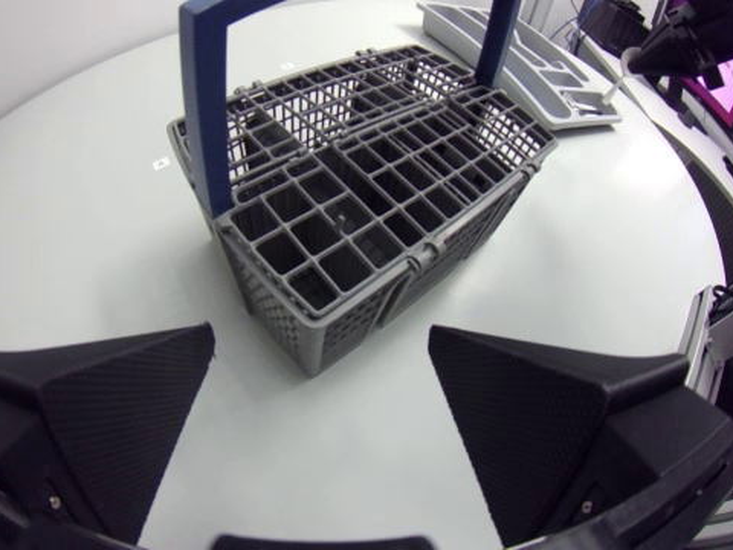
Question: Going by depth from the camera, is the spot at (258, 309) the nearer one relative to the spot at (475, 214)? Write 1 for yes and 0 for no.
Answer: 0

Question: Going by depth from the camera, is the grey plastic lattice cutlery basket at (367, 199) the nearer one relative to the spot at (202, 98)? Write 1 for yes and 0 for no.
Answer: 0

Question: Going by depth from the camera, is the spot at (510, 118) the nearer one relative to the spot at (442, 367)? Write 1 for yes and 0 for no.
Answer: 0

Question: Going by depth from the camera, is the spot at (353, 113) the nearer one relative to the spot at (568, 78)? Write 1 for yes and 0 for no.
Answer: 1

